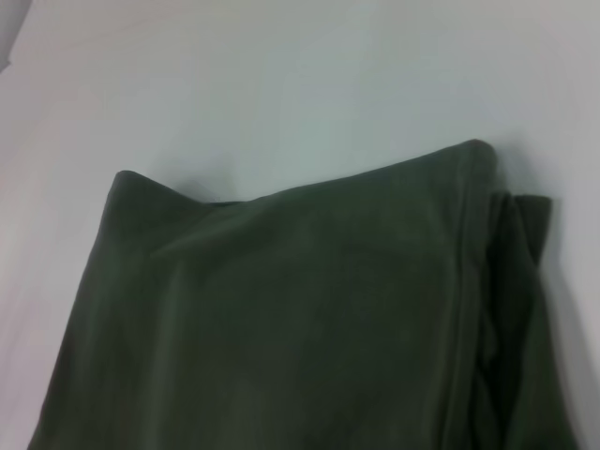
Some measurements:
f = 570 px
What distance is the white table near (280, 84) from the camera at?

Approx. 355 mm

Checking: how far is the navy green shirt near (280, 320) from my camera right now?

Approx. 236 mm

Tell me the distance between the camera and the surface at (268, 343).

Approx. 232 mm

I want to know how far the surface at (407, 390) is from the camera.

Approx. 198 mm

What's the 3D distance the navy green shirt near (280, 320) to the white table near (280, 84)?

Approx. 175 mm

